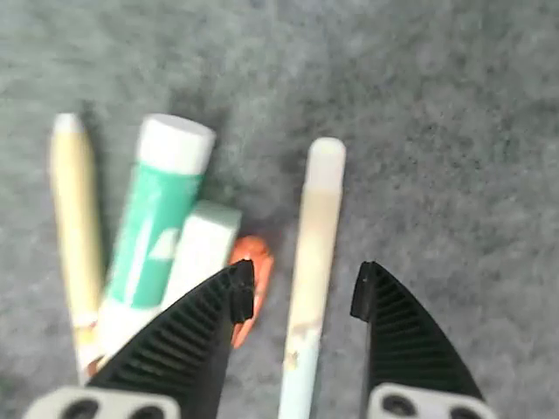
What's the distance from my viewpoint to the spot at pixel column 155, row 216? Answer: 0.122m
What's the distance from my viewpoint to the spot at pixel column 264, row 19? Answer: 0.118m
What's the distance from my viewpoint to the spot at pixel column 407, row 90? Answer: 0.123m
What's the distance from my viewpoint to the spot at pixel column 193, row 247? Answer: 0.127m
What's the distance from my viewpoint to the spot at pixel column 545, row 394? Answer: 0.155m
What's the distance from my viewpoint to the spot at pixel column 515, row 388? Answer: 0.154m
